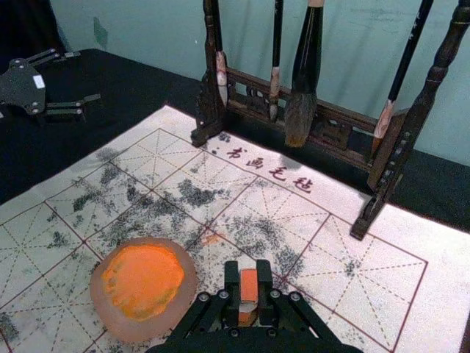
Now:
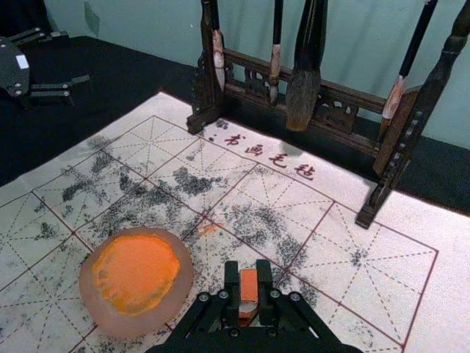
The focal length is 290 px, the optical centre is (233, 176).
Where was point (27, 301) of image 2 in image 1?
[41, 306]
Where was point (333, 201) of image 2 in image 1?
[329, 214]
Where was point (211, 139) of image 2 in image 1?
[214, 152]
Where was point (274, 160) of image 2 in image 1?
[274, 173]
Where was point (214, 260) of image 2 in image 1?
[216, 269]
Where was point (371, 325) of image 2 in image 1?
[363, 332]
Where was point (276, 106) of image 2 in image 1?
[276, 122]
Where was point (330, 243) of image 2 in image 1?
[325, 254]
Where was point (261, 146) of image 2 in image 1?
[261, 159]
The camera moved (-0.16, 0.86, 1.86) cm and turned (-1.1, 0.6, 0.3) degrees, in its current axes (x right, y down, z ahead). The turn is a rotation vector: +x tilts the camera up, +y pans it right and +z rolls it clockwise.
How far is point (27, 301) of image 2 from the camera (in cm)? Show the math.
Same point in image 1: (41, 306)
Lens distortion: small
Without the rotation = (41, 306) rotated by (1.1, -0.6, -0.3) degrees = (39, 301)
Parallax in x = 39 - 27 = 12 px
Pixels from centre = 39 - 233 = -194 px
Depth = (focal length * move right - pixels from centre * move ahead) / parallax = (290 * (-0.16) - (-194) * 1.86) / 12 = (-46.4 - (-360.84)) / 12 = 314.44 / 12 = 26.2 cm
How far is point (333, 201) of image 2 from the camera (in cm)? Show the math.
Same point in image 1: (329, 214)
Lens distortion: small
Without the rotation = (329, 214) rotated by (1.1, -0.6, -0.3) degrees = (326, 208)
Parallax in x = 326 - 333 = -7 px, too small to triangulate
Depth: about 30.8 cm
